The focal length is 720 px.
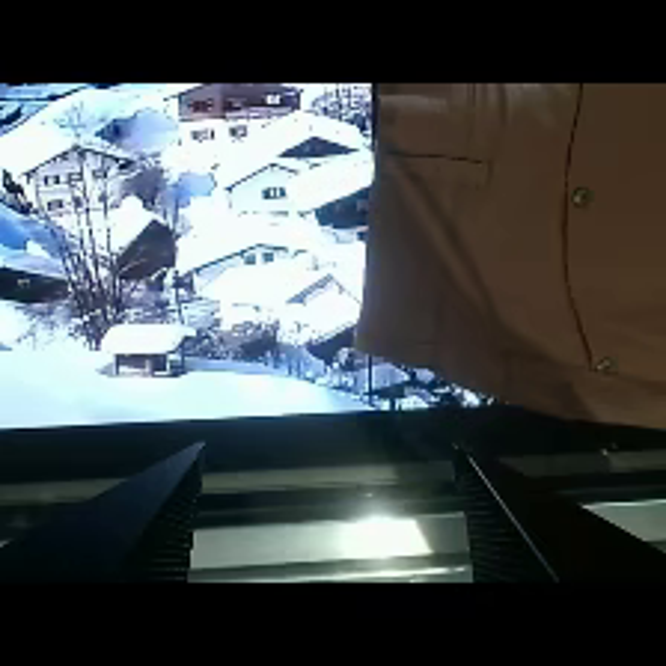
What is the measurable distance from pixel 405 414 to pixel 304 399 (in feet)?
0.187

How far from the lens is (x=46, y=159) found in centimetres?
37.9

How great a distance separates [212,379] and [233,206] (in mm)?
96

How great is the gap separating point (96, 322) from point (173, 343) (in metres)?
0.044

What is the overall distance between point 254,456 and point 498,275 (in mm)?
168

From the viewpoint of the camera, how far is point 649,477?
40.4 centimetres

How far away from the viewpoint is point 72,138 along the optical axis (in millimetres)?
377

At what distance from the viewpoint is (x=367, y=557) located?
41.7cm

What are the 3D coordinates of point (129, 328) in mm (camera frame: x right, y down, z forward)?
(-100, -9, 395)

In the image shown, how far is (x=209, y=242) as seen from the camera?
38.3 cm

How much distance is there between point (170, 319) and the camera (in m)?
0.393

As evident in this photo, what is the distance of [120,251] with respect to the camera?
0.386m

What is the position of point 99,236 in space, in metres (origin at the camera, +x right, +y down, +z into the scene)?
(-0.114, -0.058, 0.385)

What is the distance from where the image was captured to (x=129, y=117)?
1.228 ft

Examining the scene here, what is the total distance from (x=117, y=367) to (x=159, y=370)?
0.077 ft

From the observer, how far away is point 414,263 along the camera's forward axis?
35.3 centimetres

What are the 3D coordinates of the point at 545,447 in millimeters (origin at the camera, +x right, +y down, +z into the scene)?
(132, 58, 402)

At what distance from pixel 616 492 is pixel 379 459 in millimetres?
136
